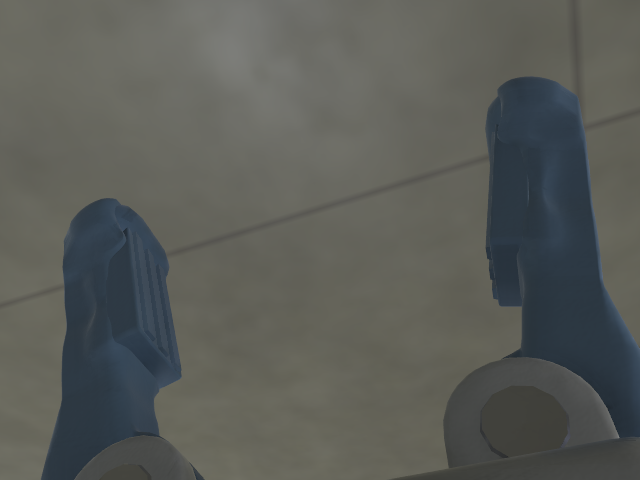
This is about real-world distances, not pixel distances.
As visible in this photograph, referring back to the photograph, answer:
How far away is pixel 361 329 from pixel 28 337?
0.30 m

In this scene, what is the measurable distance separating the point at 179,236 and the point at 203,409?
9.75 inches

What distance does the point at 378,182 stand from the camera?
16.26 inches

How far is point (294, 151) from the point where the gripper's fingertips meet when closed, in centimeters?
27.4

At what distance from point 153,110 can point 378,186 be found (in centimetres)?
16.3

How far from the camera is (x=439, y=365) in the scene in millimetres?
571

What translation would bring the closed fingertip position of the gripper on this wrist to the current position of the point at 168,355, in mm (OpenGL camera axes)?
(-25, -33, 22)

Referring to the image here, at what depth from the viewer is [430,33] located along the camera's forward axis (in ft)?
1.11

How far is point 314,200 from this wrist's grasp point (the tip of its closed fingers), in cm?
30.0

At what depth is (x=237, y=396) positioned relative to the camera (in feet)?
1.94

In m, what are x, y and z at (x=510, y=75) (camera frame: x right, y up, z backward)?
(0.120, 0.104, -0.361)

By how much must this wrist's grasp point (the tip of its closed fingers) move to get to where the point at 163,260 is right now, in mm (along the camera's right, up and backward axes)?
(-33, -17, -4)

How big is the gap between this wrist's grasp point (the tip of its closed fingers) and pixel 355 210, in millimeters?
309

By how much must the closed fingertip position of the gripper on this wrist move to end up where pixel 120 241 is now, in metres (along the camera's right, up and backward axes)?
(-0.037, -0.013, 0.011)

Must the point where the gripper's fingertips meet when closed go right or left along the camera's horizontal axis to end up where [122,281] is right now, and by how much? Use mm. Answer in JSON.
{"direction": "left", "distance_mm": 34}

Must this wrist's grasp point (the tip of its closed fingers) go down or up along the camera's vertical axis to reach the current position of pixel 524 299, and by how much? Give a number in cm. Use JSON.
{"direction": "down", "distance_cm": 2.1}

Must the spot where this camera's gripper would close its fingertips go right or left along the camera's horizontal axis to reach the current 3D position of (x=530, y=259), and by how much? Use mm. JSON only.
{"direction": "right", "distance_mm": 32}

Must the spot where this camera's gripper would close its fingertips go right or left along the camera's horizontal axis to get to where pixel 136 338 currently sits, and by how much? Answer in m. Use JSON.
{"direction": "left", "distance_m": 0.029}

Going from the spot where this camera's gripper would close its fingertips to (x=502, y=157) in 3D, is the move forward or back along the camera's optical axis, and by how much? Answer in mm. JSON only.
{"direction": "back", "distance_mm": 26}

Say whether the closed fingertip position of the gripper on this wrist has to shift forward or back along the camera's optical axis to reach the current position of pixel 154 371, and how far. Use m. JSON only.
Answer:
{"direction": "back", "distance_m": 0.021}
